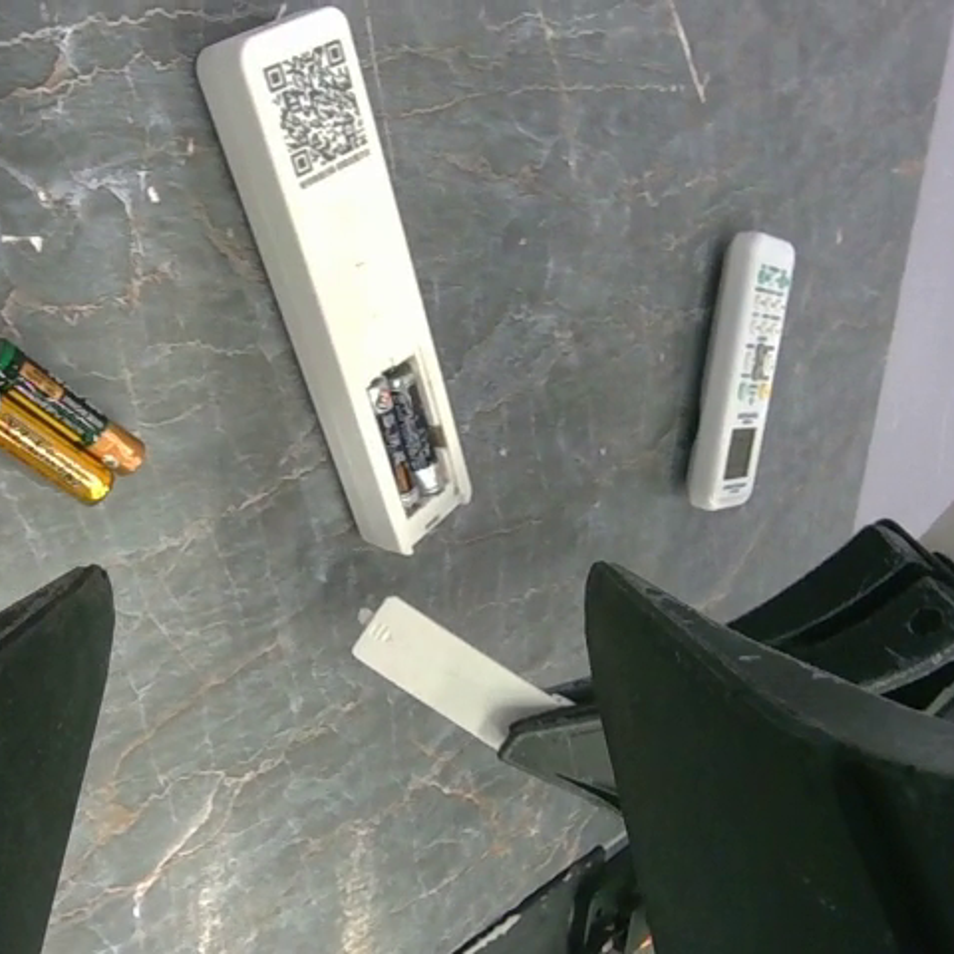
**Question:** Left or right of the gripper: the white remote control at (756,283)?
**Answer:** right

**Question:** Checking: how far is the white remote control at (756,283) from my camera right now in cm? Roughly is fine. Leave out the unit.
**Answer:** 39

